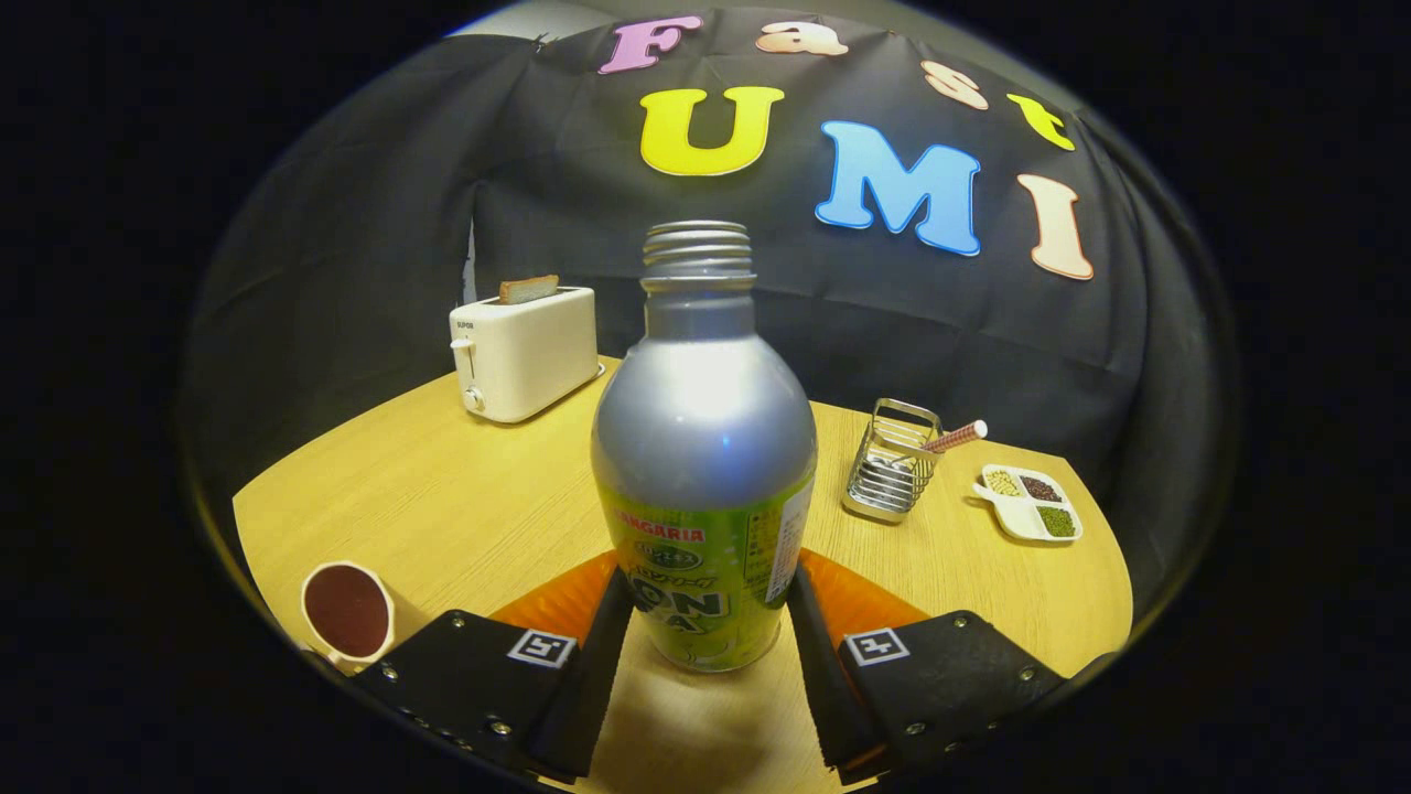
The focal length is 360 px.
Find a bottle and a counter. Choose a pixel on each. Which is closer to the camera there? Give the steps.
Bottle: at (703, 463), depth ≈ 7.6 cm
Counter: at (463, 496), depth ≈ 29.9 cm
Comparison: 7.6 < 29.9
Answer: bottle
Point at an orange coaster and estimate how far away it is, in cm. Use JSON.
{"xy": [854, 596], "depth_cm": 9.9}
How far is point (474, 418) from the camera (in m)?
0.437
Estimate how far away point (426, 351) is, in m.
0.768
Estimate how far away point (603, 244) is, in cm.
69.9
